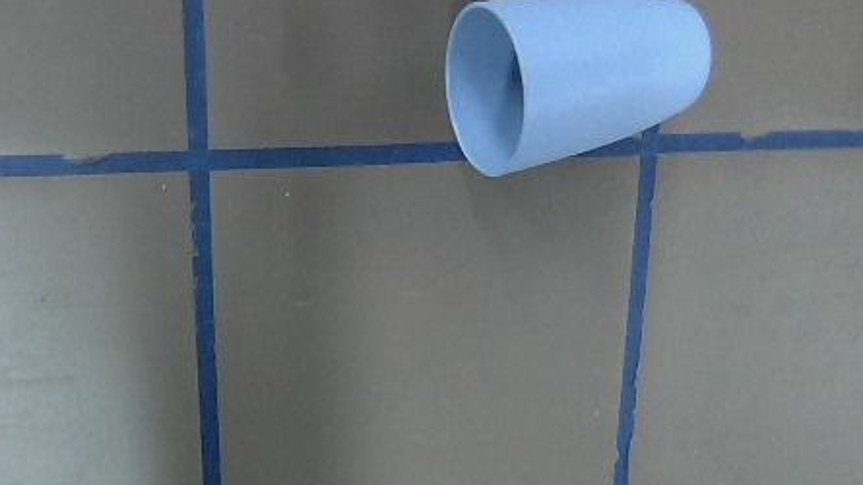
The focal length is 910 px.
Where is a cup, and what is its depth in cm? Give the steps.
Position in the image: (555, 76)
Edges: (446, 93), (710, 60)
Size in the image = sqrt((710 - 446)^2 + (93 - 60)^2) = 266 px
Physical size ≈ 12.1 cm
Distance = focal length * physical size / size in the image = 910 * 12.1 / 266 = 41.4 cm
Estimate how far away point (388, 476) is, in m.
0.501
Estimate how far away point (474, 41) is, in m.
0.434
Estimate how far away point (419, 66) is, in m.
0.450
